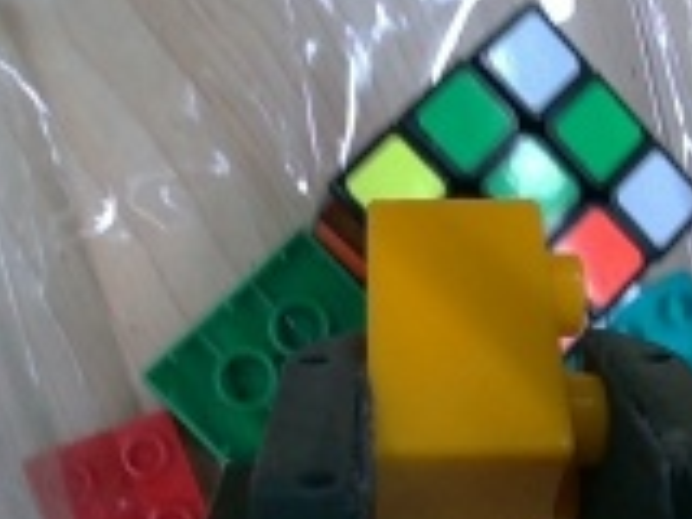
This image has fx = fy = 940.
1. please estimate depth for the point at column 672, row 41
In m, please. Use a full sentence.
In camera coordinates, the point at column 672, row 41 has a depth of 0.257 m.
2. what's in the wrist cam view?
A gripper holds a yellow toy brick above a wood-look surface with a puzzle cube and green, red and teal bricks, with shiny clear plastic visible.
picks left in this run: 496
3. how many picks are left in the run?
There are 496 picks left.
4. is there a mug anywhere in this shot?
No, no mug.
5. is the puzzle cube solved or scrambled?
It's scrambled, with mixed colors on the visible face.
